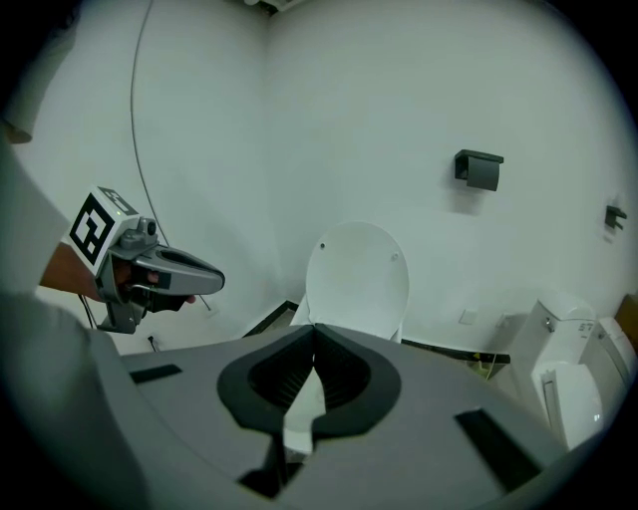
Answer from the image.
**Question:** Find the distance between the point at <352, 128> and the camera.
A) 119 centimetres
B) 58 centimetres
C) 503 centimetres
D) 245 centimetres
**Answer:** B) 58 centimetres

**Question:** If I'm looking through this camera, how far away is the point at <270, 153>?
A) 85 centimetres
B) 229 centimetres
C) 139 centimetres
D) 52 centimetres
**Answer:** A) 85 centimetres

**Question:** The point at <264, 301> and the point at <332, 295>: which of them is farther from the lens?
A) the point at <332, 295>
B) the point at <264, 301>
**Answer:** B) the point at <264, 301>

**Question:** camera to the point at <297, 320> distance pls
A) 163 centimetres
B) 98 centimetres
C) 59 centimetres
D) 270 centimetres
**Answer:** C) 59 centimetres

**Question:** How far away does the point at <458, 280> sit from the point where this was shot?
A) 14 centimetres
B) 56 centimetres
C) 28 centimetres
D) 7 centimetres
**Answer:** B) 56 centimetres

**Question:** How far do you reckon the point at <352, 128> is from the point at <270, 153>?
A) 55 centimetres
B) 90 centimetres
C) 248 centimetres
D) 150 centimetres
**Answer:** A) 55 centimetres

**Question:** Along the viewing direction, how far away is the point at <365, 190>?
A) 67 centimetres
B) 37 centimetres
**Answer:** A) 67 centimetres

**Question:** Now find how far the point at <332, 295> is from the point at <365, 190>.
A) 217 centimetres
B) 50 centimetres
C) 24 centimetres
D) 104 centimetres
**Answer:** B) 50 centimetres

